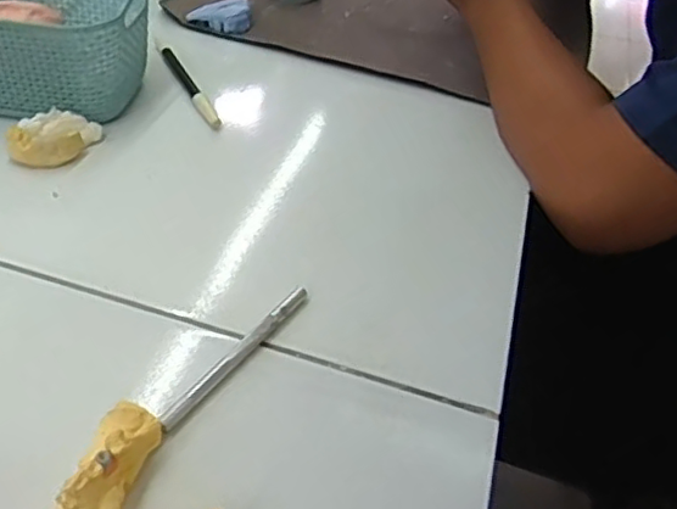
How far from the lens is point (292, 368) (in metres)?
0.373

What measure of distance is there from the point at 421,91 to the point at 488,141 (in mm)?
71

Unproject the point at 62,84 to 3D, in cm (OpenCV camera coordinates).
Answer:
(-19.5, -12.0, 48.4)

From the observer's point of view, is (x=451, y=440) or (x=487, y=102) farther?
(x=487, y=102)

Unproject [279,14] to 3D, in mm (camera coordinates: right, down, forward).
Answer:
(-57, -232, 676)

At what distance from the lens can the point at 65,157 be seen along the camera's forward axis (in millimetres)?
471

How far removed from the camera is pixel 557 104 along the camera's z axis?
1.642ft

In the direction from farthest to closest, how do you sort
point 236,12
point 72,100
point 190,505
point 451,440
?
point 236,12
point 72,100
point 451,440
point 190,505

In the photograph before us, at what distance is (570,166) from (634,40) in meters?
0.364

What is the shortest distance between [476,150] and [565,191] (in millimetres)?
108

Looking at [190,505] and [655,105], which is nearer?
[190,505]

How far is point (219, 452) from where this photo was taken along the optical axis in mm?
335

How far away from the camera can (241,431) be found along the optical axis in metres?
0.345

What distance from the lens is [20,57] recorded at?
0.469 meters

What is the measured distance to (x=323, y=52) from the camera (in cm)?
63.3

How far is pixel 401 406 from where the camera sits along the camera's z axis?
36.2 cm

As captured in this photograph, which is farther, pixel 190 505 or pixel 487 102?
pixel 487 102

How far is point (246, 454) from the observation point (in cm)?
33.6

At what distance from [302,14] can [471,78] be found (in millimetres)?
186

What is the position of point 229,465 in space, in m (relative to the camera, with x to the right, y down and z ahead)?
(-0.051, 0.099, 0.331)

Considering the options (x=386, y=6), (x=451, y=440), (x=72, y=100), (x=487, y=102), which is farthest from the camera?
(x=386, y=6)

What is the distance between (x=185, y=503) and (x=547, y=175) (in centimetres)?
32.1

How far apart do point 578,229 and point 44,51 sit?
377mm
